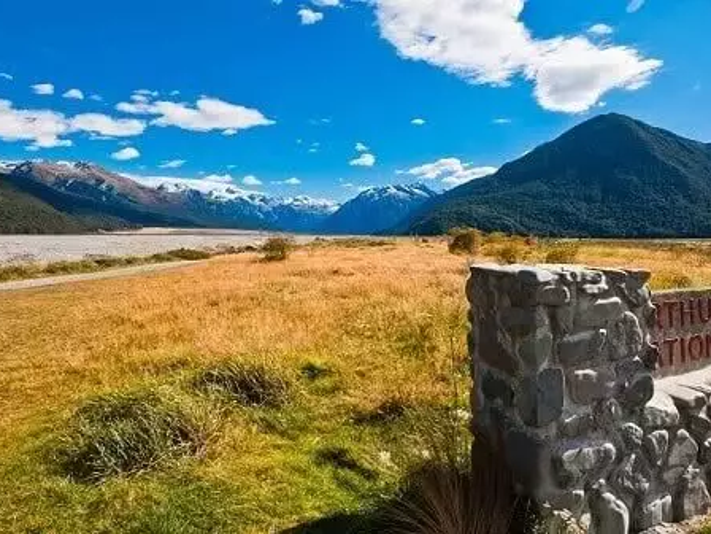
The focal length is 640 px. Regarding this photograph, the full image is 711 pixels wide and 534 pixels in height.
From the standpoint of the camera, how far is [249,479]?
6.25m

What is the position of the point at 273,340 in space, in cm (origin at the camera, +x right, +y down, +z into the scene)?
(-147, 135, 1181)

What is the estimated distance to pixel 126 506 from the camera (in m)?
5.77

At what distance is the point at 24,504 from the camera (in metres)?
5.94

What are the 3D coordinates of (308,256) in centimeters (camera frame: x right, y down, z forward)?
(-335, -74, 4693)

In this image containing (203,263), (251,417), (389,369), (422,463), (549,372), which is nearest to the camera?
(549,372)

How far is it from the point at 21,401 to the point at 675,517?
837 cm

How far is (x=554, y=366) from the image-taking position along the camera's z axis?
15.4ft

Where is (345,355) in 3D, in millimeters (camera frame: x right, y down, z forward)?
(-163, 1501, 10897)

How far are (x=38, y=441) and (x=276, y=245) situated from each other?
4195 cm

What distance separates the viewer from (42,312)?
20.1m

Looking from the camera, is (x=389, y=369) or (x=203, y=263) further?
(x=203, y=263)

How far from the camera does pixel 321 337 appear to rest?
485 inches

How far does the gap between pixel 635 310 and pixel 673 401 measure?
1.02 metres

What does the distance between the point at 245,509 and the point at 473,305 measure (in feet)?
8.79

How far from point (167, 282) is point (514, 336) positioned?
25853mm

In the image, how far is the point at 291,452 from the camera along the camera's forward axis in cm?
701

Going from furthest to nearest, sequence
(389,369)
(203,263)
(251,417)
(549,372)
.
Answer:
(203,263) > (389,369) > (251,417) > (549,372)

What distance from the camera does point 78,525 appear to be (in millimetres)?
5528

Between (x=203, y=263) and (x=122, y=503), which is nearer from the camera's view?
(x=122, y=503)

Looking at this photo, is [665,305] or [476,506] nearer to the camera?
[476,506]

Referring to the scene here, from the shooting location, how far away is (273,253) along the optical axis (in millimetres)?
46796

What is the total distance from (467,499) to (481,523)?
0.38 metres
